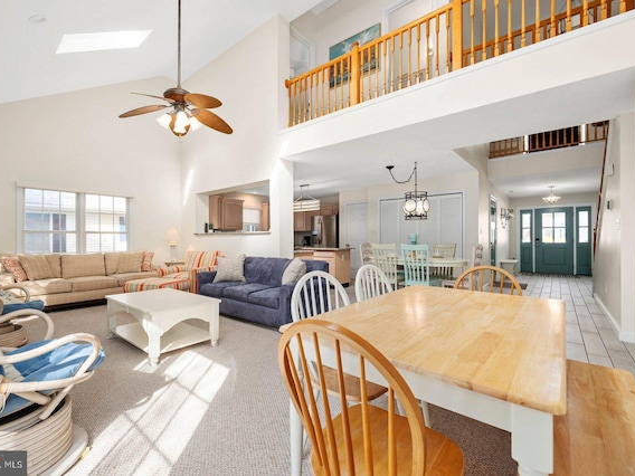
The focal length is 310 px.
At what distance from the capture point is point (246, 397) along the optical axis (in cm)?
209

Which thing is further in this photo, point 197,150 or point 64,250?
point 197,150

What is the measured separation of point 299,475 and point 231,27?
234 inches

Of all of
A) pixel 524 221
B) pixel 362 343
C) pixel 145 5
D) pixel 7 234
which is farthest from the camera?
pixel 524 221

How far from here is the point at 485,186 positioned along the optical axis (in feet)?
21.7

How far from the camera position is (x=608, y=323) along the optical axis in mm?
3987

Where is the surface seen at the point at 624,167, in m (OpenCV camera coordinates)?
(3.39, -0.79, 3.50)

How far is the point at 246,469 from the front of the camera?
1.44 m

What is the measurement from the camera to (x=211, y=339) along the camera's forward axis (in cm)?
304

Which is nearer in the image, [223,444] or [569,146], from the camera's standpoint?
[223,444]

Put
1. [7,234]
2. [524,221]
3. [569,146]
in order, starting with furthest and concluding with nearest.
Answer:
[524,221], [569,146], [7,234]

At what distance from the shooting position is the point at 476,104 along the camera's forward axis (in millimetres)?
2901

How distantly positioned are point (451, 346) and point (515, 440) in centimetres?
34

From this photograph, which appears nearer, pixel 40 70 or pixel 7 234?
pixel 40 70

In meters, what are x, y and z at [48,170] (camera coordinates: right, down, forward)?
(-4.47, -1.12, 4.91)

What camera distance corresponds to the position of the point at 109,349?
9.67ft

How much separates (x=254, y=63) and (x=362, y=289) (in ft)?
15.1

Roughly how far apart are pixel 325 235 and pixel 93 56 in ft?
20.8

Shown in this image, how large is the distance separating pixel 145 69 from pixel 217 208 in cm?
288

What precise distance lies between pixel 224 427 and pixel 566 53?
3.70 m

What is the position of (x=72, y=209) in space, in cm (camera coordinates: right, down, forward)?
(-439, -51, 530)

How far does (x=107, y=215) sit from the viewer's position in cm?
570

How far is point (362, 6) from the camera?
5.65 m
